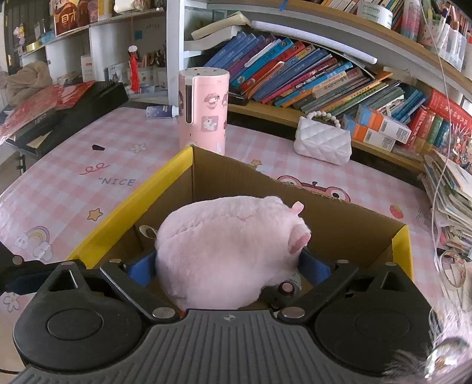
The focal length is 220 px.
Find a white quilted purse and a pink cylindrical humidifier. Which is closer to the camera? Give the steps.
White quilted purse: pixel (323, 142), depth ≈ 40.1 cm
Pink cylindrical humidifier: pixel (203, 112), depth ≈ 31.6 cm
Depths: 31.6 < 40.1
Closer: pink cylindrical humidifier
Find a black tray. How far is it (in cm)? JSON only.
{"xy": [74, 109], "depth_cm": 48.4}
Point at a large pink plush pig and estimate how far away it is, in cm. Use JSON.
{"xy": [230, 248], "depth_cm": 10.4}
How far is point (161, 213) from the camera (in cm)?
20.5
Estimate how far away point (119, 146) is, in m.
0.422
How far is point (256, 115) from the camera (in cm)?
50.9
